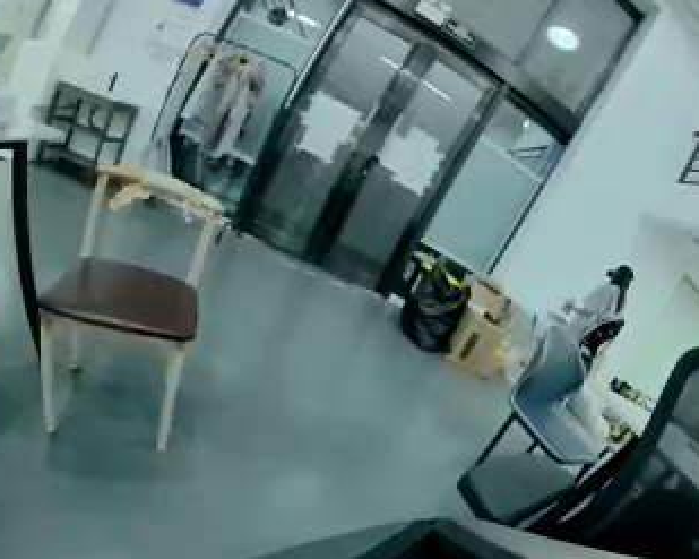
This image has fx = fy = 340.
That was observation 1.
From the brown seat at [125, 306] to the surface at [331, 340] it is 1.43 metres.
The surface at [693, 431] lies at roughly 0.38 metres from the camera.
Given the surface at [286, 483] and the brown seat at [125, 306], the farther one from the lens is the surface at [286, 483].
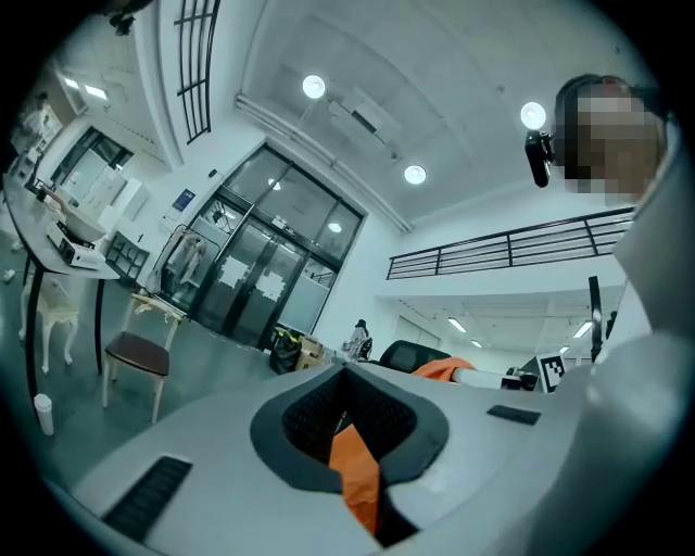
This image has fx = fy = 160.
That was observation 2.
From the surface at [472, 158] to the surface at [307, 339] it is 5.63 metres.
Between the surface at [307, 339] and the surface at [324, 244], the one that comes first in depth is the surface at [307, 339].
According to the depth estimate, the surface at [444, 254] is 3.28 metres from the camera.
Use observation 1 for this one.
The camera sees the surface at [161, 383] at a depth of 1.17 metres.
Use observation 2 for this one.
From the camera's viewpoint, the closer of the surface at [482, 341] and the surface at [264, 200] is the surface at [264, 200].
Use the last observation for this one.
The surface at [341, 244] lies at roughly 4.35 metres from the camera.
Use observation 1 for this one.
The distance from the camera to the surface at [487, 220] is 3.33 metres.
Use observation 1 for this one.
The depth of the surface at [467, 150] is 3.11 metres.
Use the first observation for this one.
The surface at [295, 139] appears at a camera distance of 3.16 metres.
